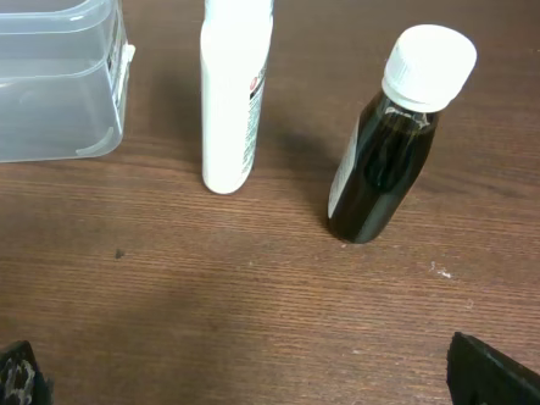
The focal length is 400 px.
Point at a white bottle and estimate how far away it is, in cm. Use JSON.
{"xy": [248, 37], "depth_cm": 16.7}
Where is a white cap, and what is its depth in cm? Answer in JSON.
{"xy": [432, 60], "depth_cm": 14.9}
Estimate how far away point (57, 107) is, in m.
0.228
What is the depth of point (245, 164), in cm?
23.3
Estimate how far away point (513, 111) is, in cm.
30.3
